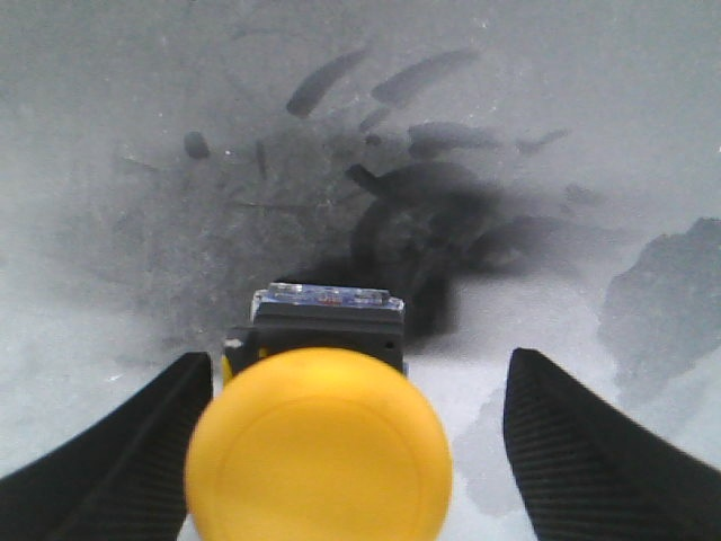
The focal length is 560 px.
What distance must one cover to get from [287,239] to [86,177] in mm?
56

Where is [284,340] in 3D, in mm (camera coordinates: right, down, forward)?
(-16, 19, 117)

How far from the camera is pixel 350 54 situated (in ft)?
0.493

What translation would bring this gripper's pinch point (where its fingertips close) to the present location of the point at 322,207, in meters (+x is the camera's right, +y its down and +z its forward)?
(-0.010, -0.042, 0.034)

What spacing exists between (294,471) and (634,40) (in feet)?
0.469

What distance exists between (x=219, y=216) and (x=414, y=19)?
2.94 inches

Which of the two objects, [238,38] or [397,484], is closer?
[397,484]

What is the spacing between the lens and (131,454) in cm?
8.0

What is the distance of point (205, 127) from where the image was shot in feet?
0.494

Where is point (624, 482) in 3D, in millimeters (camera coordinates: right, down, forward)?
(34, 30, 73)

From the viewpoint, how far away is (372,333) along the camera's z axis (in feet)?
0.383

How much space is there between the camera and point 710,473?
74 millimetres

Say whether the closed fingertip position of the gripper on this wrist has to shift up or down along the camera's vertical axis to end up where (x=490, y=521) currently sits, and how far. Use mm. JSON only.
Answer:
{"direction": "down", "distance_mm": 51}

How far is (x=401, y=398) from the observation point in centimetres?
8.3

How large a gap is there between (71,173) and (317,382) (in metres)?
0.107

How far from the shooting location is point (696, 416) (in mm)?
168

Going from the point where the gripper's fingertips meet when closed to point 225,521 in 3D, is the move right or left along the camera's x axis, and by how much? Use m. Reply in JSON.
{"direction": "left", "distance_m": 0.019}

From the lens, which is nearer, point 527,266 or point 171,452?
point 171,452

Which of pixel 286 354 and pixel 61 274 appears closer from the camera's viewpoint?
pixel 286 354

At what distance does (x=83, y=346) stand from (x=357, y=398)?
107mm

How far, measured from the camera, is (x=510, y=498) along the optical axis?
168 mm

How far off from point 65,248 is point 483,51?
125 millimetres

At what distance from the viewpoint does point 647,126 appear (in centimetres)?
15.7

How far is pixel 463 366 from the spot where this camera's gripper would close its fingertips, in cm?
5.1

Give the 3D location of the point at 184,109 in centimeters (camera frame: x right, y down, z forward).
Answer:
(-4.7, -3.8, 15.0)
